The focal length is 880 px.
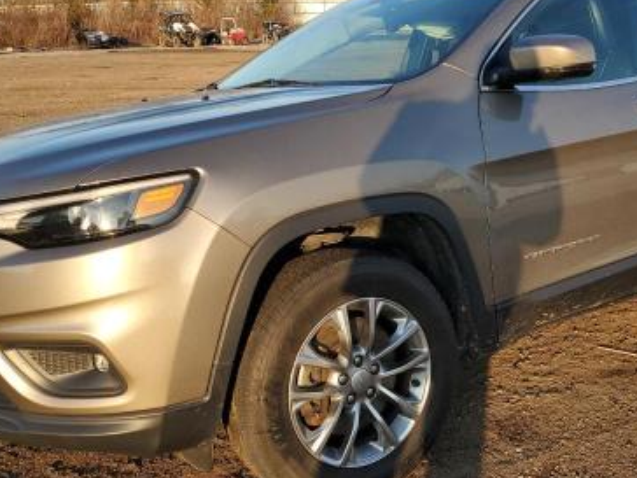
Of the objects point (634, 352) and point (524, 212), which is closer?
point (524, 212)

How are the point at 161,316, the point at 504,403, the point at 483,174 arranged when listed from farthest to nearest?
the point at 504,403 → the point at 483,174 → the point at 161,316

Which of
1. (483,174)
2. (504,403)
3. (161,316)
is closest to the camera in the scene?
(161,316)

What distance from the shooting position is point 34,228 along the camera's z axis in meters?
2.61

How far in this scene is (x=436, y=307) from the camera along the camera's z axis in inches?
121

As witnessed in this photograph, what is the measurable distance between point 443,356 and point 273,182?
0.93m

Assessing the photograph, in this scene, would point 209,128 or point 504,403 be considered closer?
point 209,128

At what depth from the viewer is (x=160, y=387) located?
261cm

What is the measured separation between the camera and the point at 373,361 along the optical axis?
3027 millimetres

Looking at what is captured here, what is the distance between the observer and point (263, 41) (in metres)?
58.8

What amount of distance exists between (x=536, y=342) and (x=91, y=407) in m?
2.54

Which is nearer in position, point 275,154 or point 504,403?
point 275,154

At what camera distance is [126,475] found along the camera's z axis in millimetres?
3356

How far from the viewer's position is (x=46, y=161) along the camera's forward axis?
8.98ft

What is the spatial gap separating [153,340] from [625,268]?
2.09 m

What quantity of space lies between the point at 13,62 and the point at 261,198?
35.5 meters

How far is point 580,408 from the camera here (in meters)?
3.67

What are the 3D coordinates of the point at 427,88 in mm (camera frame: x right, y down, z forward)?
(395, -544, 3145)

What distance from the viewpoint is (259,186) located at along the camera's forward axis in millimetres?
2706

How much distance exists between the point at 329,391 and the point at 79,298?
0.90 m

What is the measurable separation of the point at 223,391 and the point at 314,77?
1571 mm

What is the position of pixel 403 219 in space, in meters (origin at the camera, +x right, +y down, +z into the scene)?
(0.31, -0.07, 3.13)

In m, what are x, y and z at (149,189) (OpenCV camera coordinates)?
(-0.49, -0.14, 2.60)
